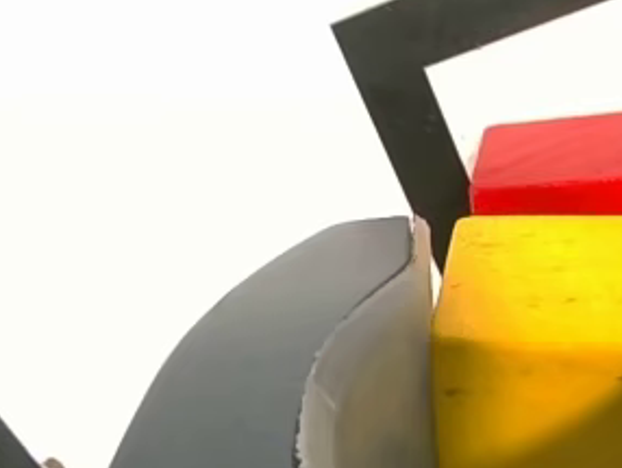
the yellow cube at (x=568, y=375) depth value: 11 cm
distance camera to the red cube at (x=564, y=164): 18 cm
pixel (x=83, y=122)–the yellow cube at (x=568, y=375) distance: 17 cm
